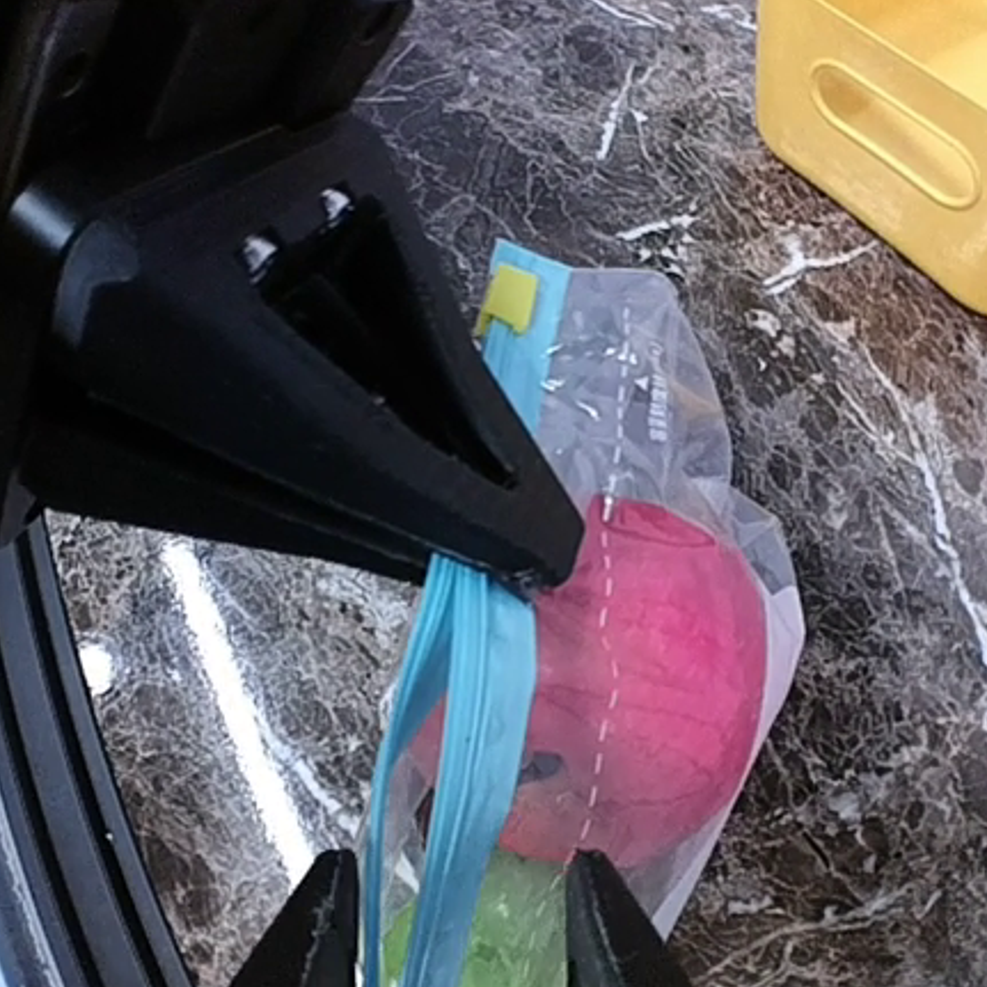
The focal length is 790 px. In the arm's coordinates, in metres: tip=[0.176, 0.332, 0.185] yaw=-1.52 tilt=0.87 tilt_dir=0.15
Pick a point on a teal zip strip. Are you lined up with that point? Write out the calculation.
Teal zip strip: at (472, 617)
Spot straight below the gripper: (468, 881)
Error right in the picture ≈ 0.001 m
Error up in the picture ≈ 0.037 m
Picture right, in the arm's axes = (cos(yaw), sin(yaw)) = (cos(-1.52), sin(-1.52)) = (0.051, -0.999)
Picture up, in the arm's axes = (-sin(yaw), cos(yaw)) = (0.999, 0.051)
Move = error right × picture right + error up × picture up = 0.001 × (0.051, -0.999) + 0.037 × (0.999, 0.051) = (0.037, 0.001) m
Target = tip + move = (0.176, 0.332) + (0.037, 0.001) = (0.213, 0.333) m
Length of the move = √(0.037² + 0.001²) = 0.037 m
Lined up (within 0.02 m)? 0.037 ≥ 0.02, so no
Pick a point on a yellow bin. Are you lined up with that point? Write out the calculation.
Yellow bin: at (972, 101)
Spot straight below the gripper: (468, 881)
Error right in the picture ≈ 0.176 m
Error up in the picture ≈ 0.220 m
Picture right, in the arm's axes = (cos(yaw), sin(yaw)) = (cos(-1.52), sin(-1.52)) = (0.051, -0.999)
Picture up, in the arm's axes = (-sin(yaw), cos(yaw)) = (0.999, 0.051)
Move = error right × picture right + error up × picture up = 0.176 × (0.051, -0.999) + 0.220 × (0.999, 0.051) = (0.229, -0.165) m
Target = tip + move = (0.176, 0.332) + (0.229, -0.165) = (0.405, 0.167) m
Length of the move = √(0.229² + (-0.165)²) = 0.282 m
Lined up (within 0.02 m)? 0.282 ≥ 0.02, so no
